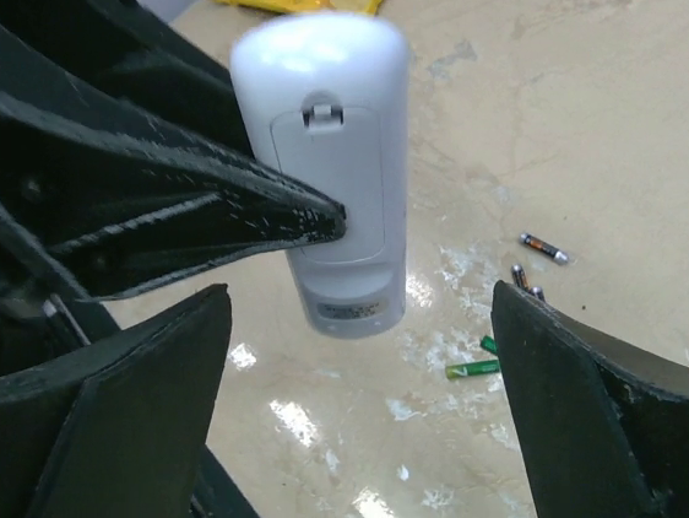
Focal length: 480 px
<question>Before grasping the green battery seen at (478, 368), should you move the gripper right?</question>
<answer>yes</answer>
<question>Estimate how far the slim white plastic remote control seen at (320, 80) sits to the left or right of the gripper tips. Round it.</question>
<answer>left 1 cm</answer>
<question>The green battery seen at (478, 368): how far in front of the fingers, along the direction the hand points? Round it.</question>
<answer>8 cm</answer>
